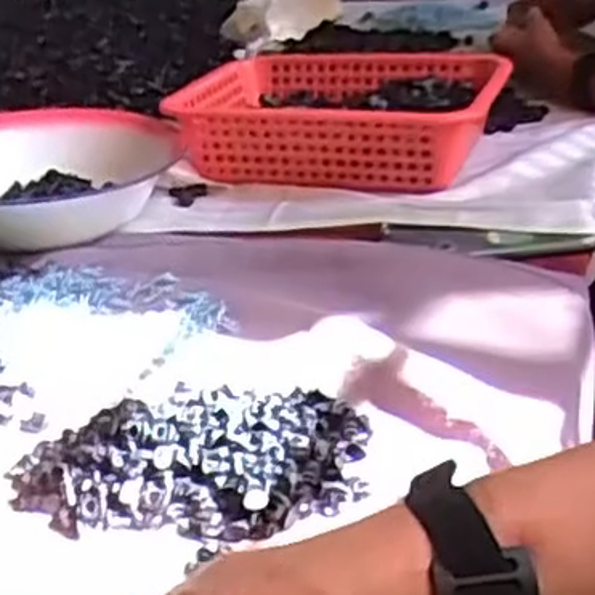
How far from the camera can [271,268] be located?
75.6 centimetres

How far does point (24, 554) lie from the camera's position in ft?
1.65

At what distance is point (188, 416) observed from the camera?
57.0 centimetres

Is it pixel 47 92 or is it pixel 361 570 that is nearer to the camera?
pixel 361 570

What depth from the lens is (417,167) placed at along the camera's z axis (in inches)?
35.66

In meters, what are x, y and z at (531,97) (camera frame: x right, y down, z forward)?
(0.283, -0.242, 1.189)

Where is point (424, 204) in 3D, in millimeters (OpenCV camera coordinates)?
(111, -82, 869)

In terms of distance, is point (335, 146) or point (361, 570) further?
point (335, 146)

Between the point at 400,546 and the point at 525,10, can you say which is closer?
the point at 400,546

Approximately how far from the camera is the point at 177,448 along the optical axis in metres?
0.54

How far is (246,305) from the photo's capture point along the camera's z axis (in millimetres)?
713

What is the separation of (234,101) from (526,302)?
554 millimetres

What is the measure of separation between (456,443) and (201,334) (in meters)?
0.21

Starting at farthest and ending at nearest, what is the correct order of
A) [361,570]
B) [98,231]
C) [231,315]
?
[98,231] > [231,315] > [361,570]

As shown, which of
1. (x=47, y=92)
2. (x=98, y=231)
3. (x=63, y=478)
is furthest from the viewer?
(x=47, y=92)

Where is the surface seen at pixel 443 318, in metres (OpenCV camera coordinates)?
(0.100, 0.014, 0.680)

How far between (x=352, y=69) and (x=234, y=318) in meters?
0.51

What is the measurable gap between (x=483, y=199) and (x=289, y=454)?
426 millimetres

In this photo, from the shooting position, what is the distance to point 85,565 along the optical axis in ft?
1.60

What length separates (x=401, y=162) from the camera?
907 mm

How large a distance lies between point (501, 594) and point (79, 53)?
111.5cm

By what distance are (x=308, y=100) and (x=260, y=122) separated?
248 mm

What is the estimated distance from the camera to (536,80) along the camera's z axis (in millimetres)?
1208
